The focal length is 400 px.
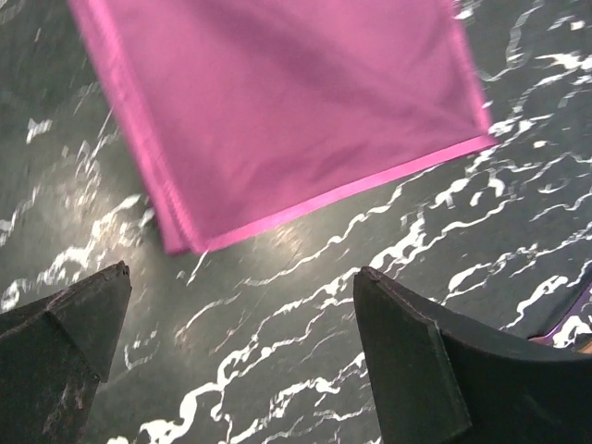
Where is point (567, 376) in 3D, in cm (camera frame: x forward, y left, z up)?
(5.0, -3.2, -1.9)

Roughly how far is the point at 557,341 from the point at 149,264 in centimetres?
35.8

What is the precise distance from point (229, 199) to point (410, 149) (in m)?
0.136

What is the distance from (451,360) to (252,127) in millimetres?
213

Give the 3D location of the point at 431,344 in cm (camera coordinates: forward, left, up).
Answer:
(8.6, -2.8, -2.6)

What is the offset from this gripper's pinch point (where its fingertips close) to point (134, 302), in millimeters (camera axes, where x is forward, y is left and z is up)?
(116, 89, -36)

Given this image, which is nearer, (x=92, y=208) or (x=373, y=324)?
(x=373, y=324)

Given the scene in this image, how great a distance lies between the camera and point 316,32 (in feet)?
0.872

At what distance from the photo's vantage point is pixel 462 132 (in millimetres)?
310

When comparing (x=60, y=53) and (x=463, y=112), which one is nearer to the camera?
(x=60, y=53)

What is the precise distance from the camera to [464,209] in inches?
12.75

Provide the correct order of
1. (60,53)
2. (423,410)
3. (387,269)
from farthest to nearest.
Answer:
(387,269) → (60,53) → (423,410)

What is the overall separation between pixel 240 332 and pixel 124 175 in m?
0.137

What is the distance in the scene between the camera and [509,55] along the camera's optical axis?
1.021 ft

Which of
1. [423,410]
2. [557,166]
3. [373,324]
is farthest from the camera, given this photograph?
[557,166]

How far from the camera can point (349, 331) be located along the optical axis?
314mm

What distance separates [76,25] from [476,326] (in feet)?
0.844

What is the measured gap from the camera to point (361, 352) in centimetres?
32.1

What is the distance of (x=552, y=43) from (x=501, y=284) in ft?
0.622

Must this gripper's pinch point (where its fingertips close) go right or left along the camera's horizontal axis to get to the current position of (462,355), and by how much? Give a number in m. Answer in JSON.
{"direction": "right", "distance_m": 0.051}

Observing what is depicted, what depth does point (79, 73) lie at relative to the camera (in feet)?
0.756

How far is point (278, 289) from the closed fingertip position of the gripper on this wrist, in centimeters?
14.7

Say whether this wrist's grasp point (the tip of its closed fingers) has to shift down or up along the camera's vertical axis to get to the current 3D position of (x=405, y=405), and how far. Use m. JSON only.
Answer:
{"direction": "down", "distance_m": 0.026}

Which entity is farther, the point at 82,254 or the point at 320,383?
the point at 320,383

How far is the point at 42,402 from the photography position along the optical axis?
83mm

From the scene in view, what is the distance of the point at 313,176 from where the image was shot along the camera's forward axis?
0.918 feet

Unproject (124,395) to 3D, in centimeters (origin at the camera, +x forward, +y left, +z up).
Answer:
(27.2, 12.2, -12.3)
